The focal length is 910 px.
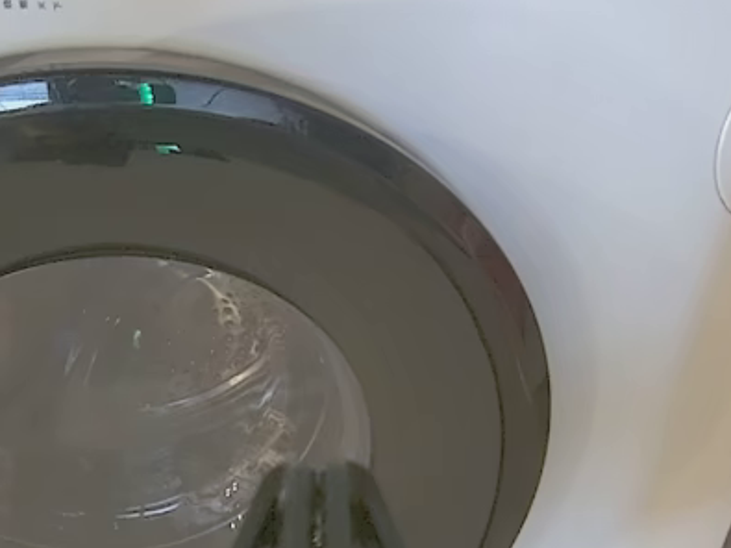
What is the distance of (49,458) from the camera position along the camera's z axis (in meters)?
0.533

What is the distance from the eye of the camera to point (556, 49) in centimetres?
46.6

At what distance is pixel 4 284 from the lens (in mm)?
465

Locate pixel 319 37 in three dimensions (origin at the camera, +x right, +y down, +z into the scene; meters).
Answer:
(-0.023, -0.110, 0.432)

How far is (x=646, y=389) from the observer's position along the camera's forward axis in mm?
586

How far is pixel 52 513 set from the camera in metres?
0.551

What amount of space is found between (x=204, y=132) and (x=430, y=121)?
124 mm

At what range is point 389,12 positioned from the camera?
43.7 centimetres

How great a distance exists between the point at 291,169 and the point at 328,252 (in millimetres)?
54

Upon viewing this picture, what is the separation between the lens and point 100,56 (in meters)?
0.403

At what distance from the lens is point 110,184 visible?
15.86 inches

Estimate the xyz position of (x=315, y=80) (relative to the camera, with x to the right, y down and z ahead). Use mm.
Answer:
(-25, -92, 440)

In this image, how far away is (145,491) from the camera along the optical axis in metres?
0.562

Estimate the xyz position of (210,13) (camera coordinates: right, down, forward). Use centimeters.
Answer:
(-7.1, -11.7, 41.5)
